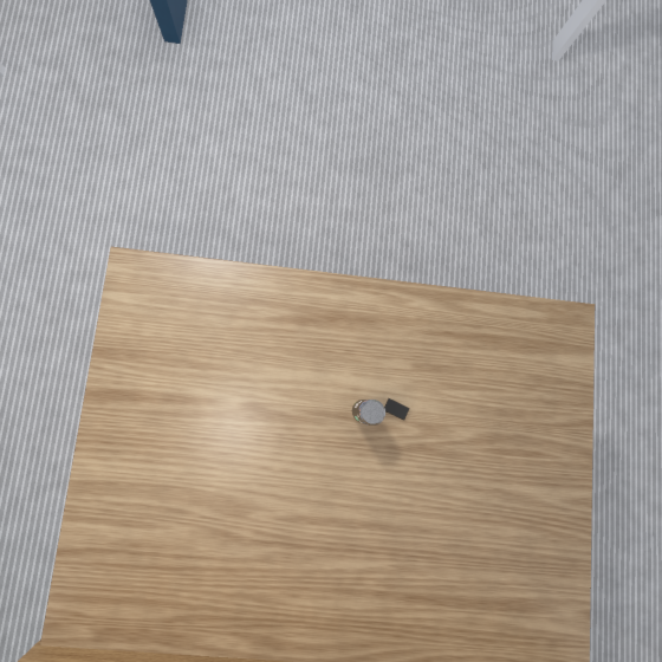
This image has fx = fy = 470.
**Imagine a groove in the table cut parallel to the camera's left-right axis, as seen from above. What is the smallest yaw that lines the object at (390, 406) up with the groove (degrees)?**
25

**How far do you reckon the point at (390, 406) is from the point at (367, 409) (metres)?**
0.145

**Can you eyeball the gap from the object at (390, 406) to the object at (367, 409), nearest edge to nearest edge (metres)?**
0.019

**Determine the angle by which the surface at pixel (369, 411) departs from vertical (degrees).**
89

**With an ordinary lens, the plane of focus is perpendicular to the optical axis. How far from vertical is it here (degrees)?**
81

